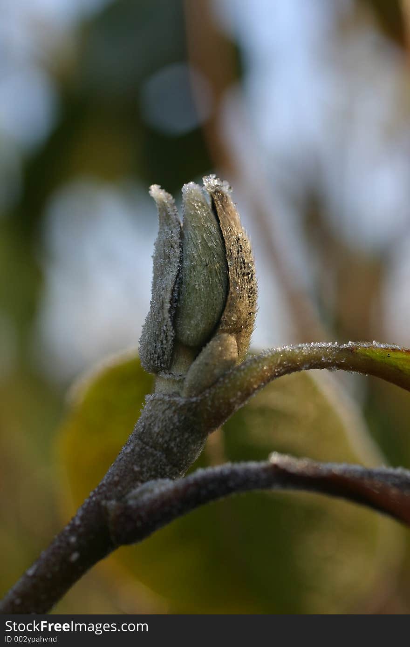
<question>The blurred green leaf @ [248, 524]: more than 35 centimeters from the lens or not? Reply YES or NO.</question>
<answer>NO.</answer>
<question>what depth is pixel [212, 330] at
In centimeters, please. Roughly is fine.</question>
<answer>Pixel [212, 330] is at a depth of 11 centimeters.</answer>
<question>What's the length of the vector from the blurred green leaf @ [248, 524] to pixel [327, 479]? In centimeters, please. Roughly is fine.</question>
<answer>The Euclidean distance from the blurred green leaf @ [248, 524] to pixel [327, 479] measures 6 centimeters.</answer>
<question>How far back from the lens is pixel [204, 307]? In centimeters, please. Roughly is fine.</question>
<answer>Along the camera's viewing axis, pixel [204, 307] is 11 centimeters out.</answer>
